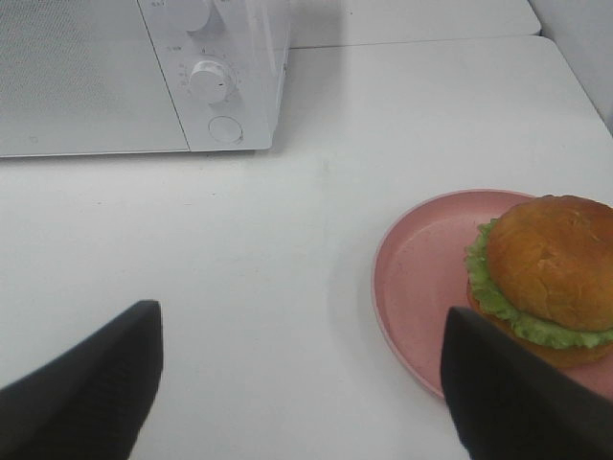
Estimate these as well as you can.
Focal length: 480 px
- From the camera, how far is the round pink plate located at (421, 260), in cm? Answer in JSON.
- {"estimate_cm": 42.0}
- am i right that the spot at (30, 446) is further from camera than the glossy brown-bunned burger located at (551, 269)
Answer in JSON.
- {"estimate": false}
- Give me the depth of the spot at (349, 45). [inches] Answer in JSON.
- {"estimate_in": 26.6}
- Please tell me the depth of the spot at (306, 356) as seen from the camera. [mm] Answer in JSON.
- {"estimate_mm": 372}
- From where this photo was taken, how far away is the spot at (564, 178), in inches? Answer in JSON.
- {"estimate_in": 18.7}
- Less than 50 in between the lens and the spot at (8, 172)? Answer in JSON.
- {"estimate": true}
